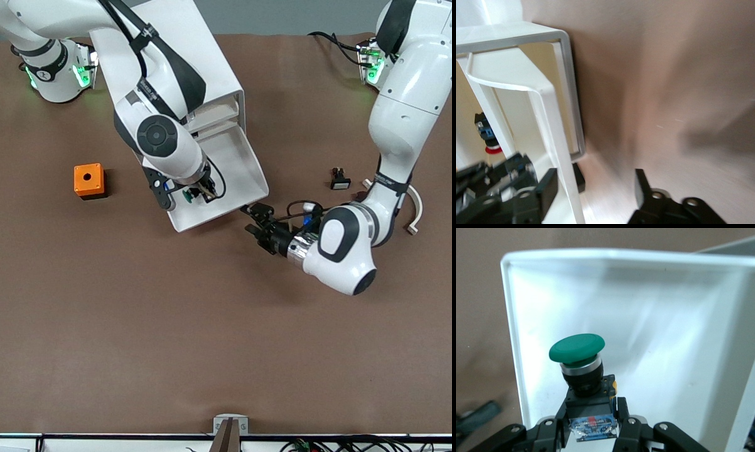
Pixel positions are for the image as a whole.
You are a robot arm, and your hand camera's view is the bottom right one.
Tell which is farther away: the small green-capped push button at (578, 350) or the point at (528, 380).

the point at (528, 380)

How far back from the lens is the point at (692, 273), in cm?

22.0 centimetres

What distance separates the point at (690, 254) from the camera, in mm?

221 millimetres

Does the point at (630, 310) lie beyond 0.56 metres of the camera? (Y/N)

N

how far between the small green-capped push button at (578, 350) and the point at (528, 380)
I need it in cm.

17.8 centimetres

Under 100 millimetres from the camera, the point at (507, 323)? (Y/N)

N

